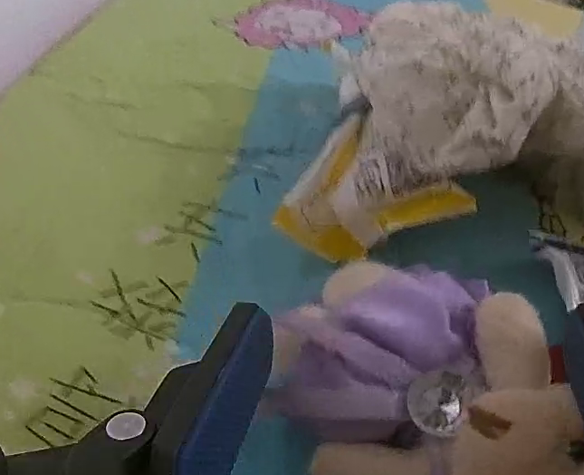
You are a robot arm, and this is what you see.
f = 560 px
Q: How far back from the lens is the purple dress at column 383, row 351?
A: 0.121 m or so.
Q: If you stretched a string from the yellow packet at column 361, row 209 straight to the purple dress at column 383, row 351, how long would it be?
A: About 0.053 m, straight-line.
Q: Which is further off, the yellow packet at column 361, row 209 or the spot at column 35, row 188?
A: The spot at column 35, row 188 is farther.
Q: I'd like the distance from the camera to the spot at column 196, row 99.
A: It's about 0.237 m away.
